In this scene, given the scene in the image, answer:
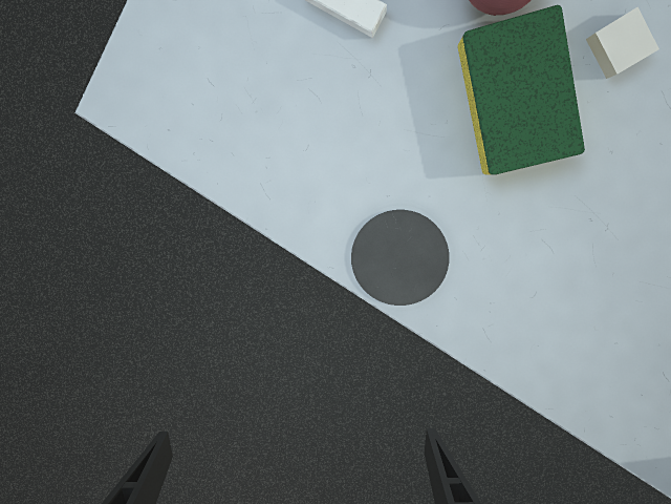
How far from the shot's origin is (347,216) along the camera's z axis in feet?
1.319

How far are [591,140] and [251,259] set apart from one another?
111.4 centimetres

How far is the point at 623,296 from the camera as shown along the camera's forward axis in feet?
1.271

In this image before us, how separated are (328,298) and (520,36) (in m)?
1.090

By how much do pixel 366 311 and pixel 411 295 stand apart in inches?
38.16

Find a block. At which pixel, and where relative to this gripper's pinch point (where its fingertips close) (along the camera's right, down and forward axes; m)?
(355,13), offset (0.026, -0.241, 0.231)

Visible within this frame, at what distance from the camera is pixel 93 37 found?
1311mm

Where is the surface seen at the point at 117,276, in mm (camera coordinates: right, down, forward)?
(-688, 78, 1434)

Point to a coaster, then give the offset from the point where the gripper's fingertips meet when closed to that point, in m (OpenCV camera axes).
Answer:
(399, 257), offset (0.067, -0.048, 0.273)

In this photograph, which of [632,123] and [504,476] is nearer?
[632,123]

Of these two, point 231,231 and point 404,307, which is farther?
point 231,231

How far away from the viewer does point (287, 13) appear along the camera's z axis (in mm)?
378

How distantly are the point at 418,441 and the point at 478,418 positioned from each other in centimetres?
19.8

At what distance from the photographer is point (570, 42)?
35.8 cm

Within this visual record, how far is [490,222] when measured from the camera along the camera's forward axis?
389 mm

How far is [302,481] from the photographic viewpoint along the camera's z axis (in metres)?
1.487

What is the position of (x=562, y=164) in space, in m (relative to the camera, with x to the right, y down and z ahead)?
(0.188, -0.072, 0.375)

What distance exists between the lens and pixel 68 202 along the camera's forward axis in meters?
1.409

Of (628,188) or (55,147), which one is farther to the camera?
(55,147)

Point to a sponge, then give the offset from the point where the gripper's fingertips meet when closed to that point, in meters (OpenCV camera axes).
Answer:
(521,91), offset (0.149, -0.172, 0.213)
